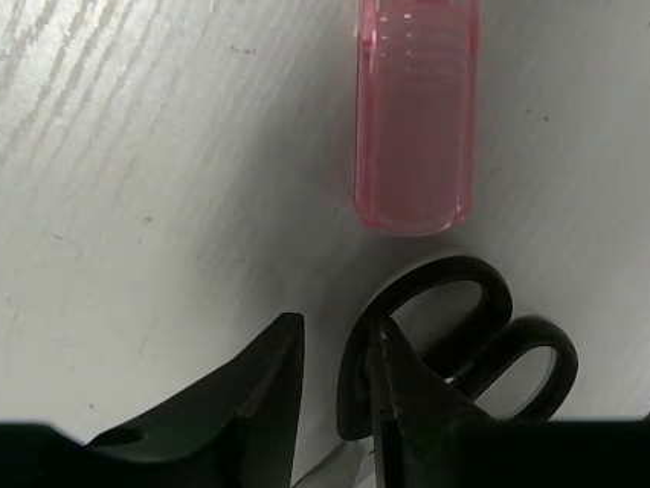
Compute the depth of the translucent pink plastic tube in camera coordinates. A rough figure will do. -> Approximately 12 cm
How far must the arm move sideways so the gripper is aligned with the translucent pink plastic tube? A rough figure will do. -> Right by 2 cm
